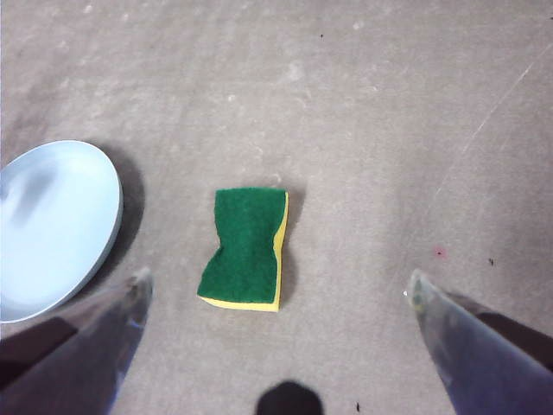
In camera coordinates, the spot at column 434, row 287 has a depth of 11.7 centimetres.
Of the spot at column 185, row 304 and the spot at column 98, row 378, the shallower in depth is the spot at column 98, row 378.
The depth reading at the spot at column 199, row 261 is 36.6 centimetres.
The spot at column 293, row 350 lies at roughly 31.3 centimetres from the camera.
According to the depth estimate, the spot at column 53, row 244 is 40.6 centimetres from the camera.
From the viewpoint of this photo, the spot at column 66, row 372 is 8.6 centimetres away.
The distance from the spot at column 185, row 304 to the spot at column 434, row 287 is 27.7 centimetres.
